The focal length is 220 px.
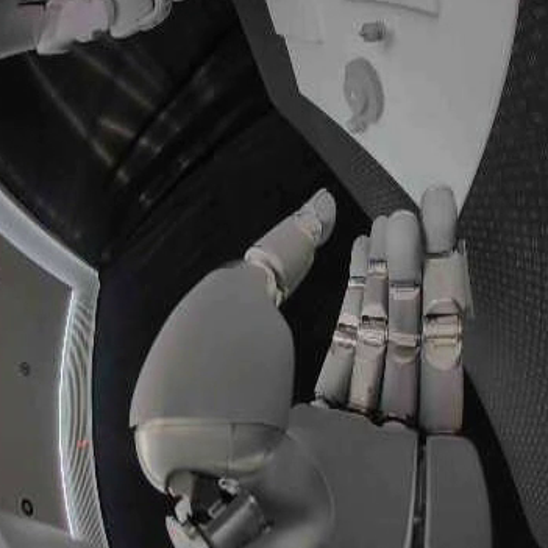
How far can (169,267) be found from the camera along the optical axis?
1.111 meters

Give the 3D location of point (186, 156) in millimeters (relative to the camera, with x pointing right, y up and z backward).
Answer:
(-630, 657, -1359)

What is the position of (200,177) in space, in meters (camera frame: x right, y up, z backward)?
(-0.496, 0.511, -1.320)

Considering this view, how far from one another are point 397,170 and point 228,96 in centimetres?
133.7

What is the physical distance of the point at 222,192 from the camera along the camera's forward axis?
3.748 ft

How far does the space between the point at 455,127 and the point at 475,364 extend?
9.30 inches

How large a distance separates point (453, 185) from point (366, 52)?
0.133m

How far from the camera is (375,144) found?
224 millimetres

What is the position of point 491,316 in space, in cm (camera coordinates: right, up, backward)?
(21.1, -3.2, -13.3)

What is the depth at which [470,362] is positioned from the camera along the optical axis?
7.46 inches

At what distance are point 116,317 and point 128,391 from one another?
1.563ft

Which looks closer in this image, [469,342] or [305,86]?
[469,342]

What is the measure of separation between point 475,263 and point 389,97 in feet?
0.502

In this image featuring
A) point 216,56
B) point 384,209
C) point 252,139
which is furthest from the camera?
point 252,139

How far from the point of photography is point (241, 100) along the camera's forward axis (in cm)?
121.9

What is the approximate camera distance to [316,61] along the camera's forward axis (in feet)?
0.818

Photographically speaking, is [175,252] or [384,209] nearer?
[384,209]

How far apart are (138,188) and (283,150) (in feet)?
3.602

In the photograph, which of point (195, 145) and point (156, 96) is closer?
point (156, 96)

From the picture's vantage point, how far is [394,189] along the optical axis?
9.21 inches

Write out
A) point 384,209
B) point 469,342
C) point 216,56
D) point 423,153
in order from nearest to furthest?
point 423,153 < point 469,342 < point 384,209 < point 216,56

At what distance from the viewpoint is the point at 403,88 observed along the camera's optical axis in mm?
134

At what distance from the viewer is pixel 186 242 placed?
111.8 cm
